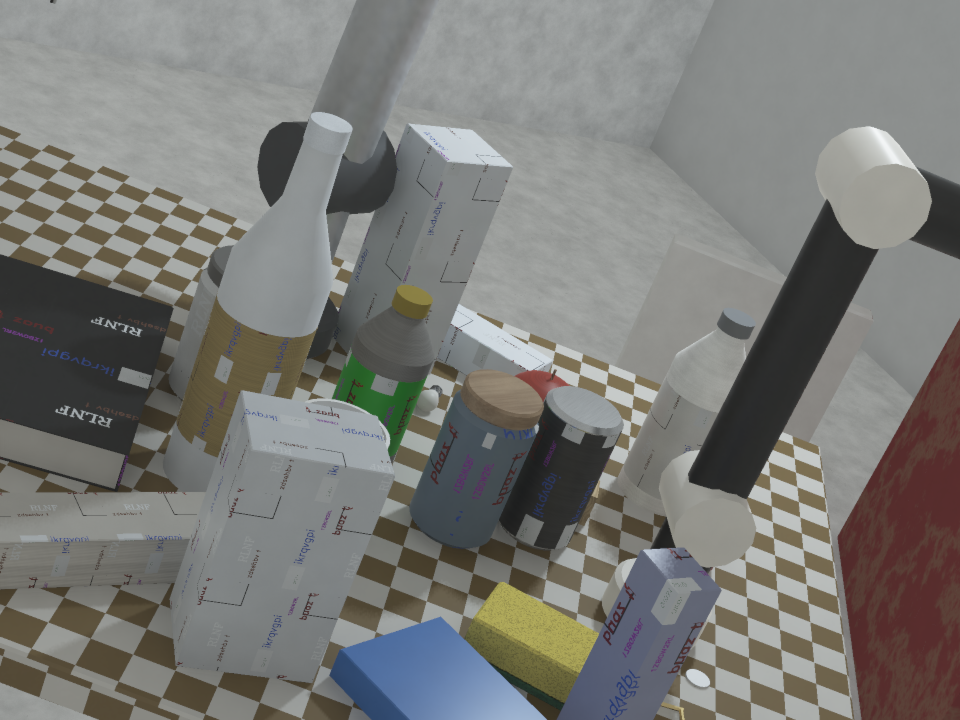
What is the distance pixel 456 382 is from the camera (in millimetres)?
1534

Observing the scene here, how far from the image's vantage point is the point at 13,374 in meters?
1.224

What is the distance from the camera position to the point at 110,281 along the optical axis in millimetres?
1466

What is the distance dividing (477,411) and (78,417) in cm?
29.3

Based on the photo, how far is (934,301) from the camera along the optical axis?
12.698 feet

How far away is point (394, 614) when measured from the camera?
3.922 ft

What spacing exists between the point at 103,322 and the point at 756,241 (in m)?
3.256

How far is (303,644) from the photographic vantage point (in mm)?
1078

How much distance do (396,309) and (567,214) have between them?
2.864m

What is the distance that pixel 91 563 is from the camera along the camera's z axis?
3.579 feet

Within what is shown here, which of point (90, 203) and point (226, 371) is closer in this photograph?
point (226, 371)

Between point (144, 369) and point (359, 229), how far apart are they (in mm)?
2328

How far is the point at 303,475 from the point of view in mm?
1007

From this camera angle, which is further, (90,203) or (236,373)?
(90,203)

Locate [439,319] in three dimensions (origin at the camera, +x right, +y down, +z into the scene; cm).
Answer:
(-3.6, -3.6, 149.3)

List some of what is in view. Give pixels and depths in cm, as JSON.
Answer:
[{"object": "bottle", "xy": [685, 407], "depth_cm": 141.1}, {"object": "box", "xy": [426, 228], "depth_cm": 141.9}]

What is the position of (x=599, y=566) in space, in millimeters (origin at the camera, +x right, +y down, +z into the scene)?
(97, 168, 1349)
